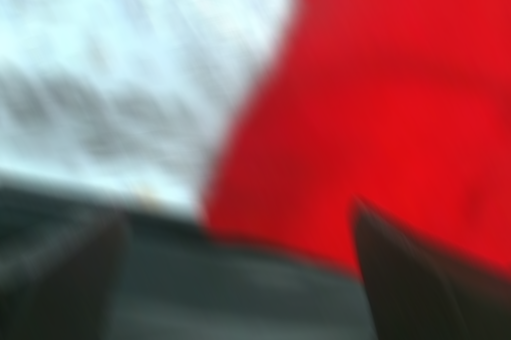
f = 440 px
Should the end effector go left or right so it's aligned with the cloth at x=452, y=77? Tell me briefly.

With the gripper as reference, the cloth at x=452, y=77 sits to the right.

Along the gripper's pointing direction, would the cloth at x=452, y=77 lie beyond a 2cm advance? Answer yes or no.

Yes.

